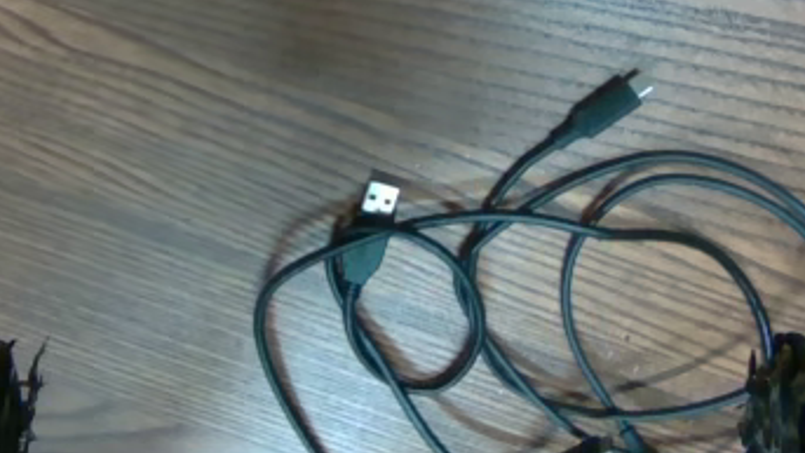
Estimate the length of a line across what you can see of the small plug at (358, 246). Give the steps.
Physical span ≈ 4.2 cm
Opposite edges: (348, 283), (378, 182)
Span in the image = √((378 - 348)² + (283 - 182)²) = 105 px
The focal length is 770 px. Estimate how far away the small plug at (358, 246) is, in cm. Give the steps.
Distance = focal length × physical span / span in the image = 770 × 4.2 / 105 = 30.8 cm
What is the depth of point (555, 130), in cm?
28.6
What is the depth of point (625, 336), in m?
0.309
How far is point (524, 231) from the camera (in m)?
0.299
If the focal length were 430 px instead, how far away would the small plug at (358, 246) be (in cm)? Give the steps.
Distance = focal length × physical span / span in the image = 430 × 4.2 / 105 = 17.2 cm
